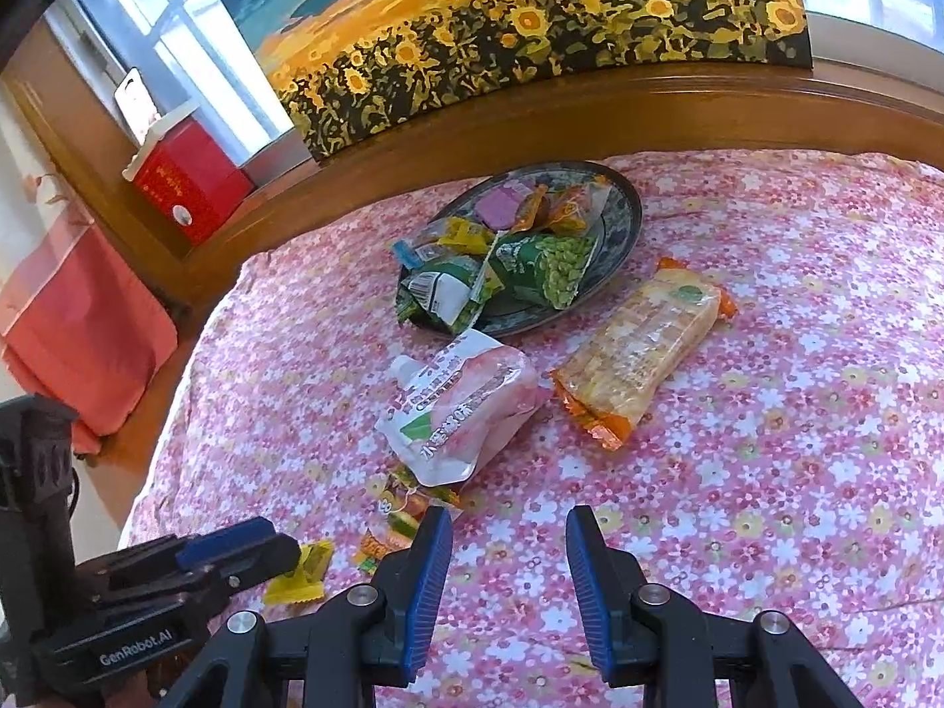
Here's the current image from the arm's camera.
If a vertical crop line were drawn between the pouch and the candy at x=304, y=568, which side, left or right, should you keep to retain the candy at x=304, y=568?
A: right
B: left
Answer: B: left
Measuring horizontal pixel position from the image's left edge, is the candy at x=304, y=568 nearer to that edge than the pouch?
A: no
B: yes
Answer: B: yes
